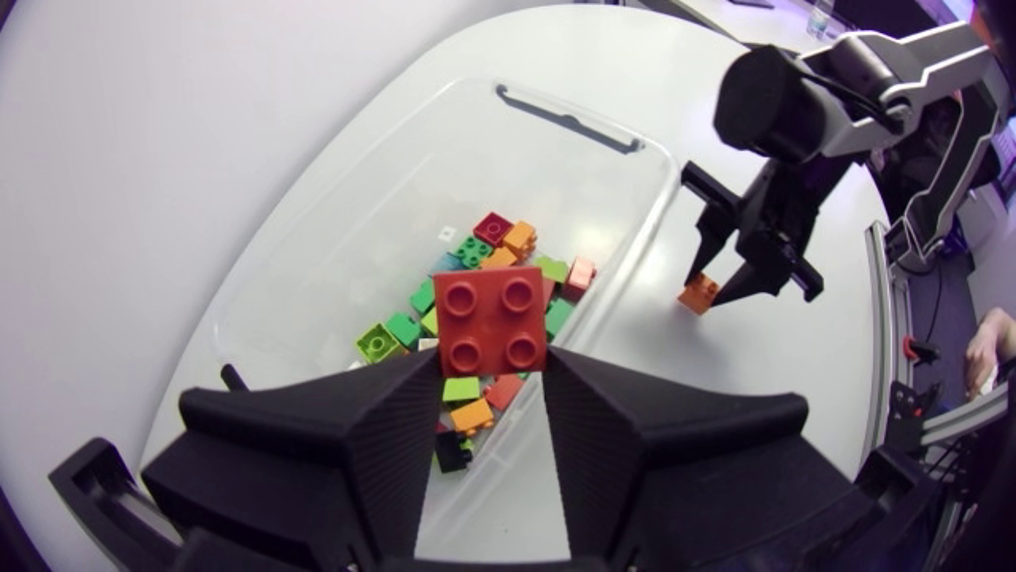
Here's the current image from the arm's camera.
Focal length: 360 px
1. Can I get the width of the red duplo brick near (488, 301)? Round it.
Measured across, the red duplo brick near (488, 301) comes to 3 cm.
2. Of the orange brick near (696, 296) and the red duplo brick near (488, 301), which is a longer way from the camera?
Measured from the camera, the farther of the orange brick near (696, 296) and the red duplo brick near (488, 301) is the orange brick.
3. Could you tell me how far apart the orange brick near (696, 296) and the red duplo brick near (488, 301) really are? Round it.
The orange brick near (696, 296) and the red duplo brick near (488, 301) sit about 27 cm from each other.
